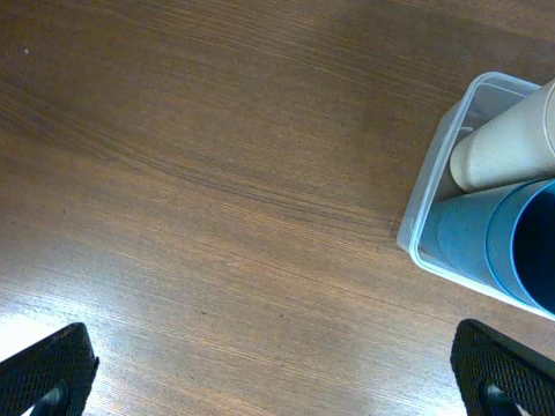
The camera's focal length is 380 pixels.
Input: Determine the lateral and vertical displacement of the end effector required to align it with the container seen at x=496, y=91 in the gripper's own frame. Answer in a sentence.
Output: Aligning the claw with the container in the tool frame takes 19.5 cm right and 2.0 cm up.
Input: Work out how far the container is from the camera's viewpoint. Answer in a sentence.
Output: The image puts the container at a depth of 33.1 cm.
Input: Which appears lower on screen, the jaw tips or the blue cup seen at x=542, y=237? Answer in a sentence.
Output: In the photo, the jaw tips appear lower than the blue cup seen at x=542, y=237.
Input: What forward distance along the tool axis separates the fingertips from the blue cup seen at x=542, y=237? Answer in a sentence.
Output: Looking down the gripper's axis, the fingertips are behind the blue cup seen at x=542, y=237 by 20.2 cm.
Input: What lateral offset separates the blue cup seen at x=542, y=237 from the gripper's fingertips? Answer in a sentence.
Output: I need to move sideways to line up with the blue cup seen at x=542, y=237, and the move is 22.5 cm right.
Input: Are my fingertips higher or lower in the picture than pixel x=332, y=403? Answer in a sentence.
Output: In the picture, the fingertips appear higher than pixel x=332, y=403.
